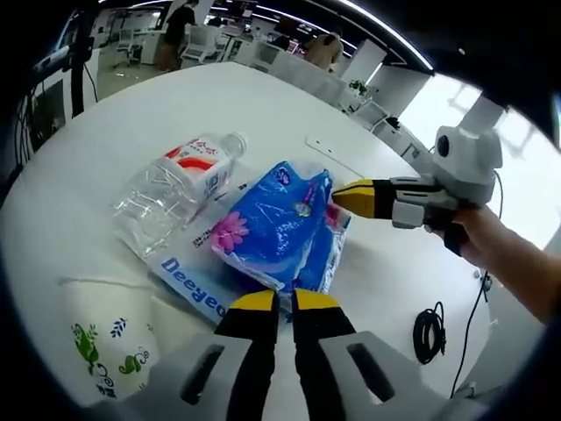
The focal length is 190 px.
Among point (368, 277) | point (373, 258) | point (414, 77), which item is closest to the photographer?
point (368, 277)

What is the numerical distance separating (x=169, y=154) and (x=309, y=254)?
14.6cm

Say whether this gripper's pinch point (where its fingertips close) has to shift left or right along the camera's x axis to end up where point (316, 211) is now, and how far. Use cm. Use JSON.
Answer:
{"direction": "right", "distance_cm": 3.2}

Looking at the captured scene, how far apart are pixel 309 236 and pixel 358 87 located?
3491 millimetres

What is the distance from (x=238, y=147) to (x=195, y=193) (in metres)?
0.089

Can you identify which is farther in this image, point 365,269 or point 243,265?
point 365,269

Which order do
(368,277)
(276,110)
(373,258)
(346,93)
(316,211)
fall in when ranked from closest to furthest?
(316,211), (368,277), (373,258), (276,110), (346,93)

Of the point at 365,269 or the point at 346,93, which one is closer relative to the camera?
the point at 365,269

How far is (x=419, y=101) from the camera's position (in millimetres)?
2840

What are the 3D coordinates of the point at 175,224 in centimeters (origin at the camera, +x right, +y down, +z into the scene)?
(-9.1, 1.3, 13.4)

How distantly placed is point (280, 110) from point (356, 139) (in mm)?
316

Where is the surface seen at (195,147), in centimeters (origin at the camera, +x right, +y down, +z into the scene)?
(-7.9, -5.3, 14.3)

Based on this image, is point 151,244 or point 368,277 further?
point 368,277

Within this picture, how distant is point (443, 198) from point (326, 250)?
0.421ft

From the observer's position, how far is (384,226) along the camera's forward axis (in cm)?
32.0

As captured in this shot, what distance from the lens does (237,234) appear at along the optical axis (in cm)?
13.0

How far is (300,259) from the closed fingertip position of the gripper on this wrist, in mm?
22

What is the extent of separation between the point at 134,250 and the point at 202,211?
75 millimetres

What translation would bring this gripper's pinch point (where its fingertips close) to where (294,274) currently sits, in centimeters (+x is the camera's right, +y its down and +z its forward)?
(0.9, -0.2, 0.4)

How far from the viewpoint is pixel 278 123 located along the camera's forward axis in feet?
1.248

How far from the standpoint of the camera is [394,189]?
0.537ft

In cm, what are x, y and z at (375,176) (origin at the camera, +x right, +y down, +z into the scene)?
(24.7, -8.7, 46.0)

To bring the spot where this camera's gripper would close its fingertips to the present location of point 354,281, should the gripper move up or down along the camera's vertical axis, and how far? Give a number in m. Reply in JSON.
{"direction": "down", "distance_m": 0.040}

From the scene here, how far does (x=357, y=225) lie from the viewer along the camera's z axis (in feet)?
0.913

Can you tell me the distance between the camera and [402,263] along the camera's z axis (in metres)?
0.279

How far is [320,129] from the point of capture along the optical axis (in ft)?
1.573

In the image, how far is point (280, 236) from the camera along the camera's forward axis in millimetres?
140
